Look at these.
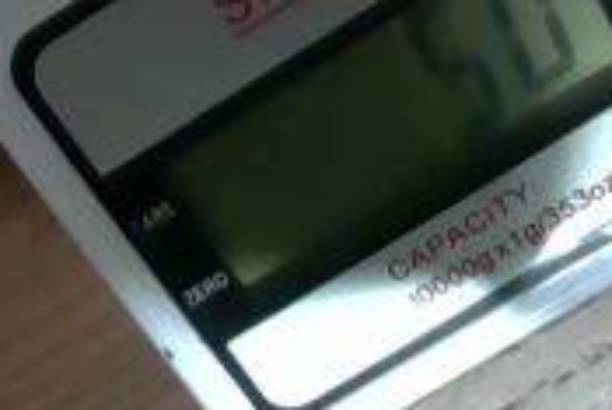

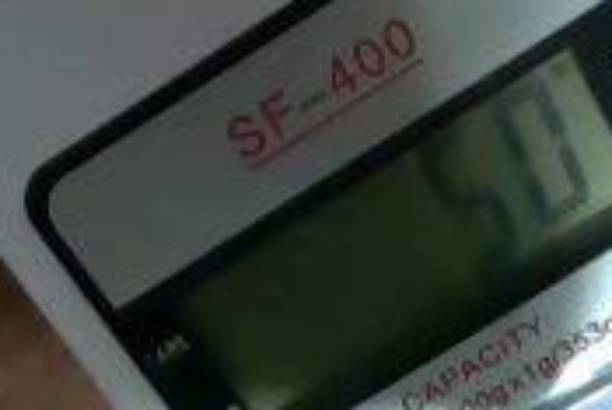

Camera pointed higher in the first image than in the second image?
No.
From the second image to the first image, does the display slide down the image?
No.
